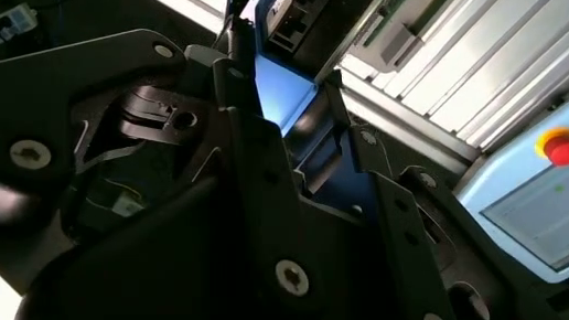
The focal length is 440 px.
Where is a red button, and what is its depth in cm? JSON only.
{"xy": [561, 149], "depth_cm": 40.5}
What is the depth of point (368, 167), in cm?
10.9
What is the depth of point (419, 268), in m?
0.079
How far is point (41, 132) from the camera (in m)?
0.072
